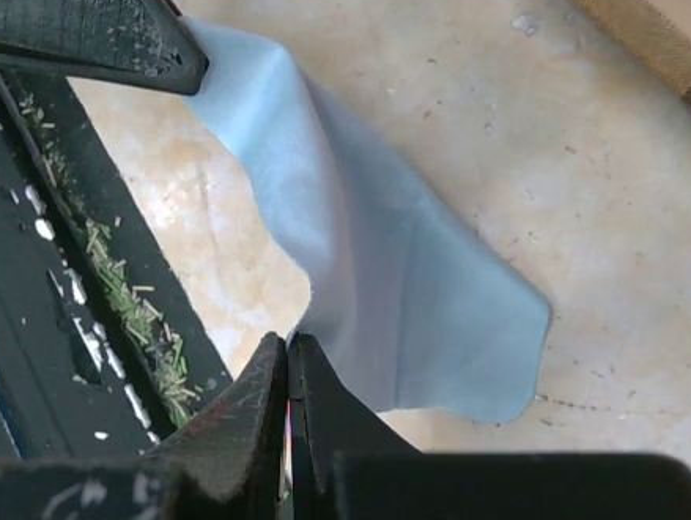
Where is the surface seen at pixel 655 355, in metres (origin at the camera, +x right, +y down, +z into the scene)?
(0.099, 0.031, 0.203)

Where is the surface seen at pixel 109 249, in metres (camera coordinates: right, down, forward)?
(-0.110, -0.005, 0.281)

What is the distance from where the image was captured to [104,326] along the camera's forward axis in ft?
0.856

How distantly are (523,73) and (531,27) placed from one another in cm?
1.6

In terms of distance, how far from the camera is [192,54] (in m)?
0.165

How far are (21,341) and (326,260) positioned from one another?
0.179m

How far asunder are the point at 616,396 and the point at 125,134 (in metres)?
0.217

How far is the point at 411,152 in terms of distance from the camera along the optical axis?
0.228 metres

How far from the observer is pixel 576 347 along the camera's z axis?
0.209m

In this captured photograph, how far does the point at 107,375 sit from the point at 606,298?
19.6 centimetres

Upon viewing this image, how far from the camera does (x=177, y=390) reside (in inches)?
10.50

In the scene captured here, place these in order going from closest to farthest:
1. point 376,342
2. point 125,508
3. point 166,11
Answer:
1. point 125,508
2. point 166,11
3. point 376,342

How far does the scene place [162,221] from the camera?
255 mm

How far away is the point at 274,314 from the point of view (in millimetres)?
240

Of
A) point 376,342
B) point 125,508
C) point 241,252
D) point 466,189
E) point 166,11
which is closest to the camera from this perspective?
point 125,508

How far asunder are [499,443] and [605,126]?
0.113m

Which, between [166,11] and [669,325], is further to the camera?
[669,325]

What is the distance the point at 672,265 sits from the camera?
20.3cm

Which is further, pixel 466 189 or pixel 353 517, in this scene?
pixel 466 189

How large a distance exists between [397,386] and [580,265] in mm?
74

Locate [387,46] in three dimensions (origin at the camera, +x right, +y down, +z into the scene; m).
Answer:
(0.016, -0.080, 0.233)

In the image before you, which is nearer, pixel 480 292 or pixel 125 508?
pixel 125 508

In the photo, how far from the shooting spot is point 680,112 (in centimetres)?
20.5
